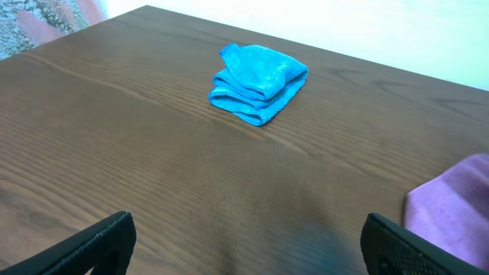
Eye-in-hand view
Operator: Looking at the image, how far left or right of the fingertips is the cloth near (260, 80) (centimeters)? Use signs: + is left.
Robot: -2.2
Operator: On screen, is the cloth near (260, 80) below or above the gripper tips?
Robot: above
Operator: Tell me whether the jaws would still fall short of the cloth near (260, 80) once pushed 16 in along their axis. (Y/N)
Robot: N
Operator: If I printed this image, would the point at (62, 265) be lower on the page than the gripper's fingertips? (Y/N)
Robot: Y
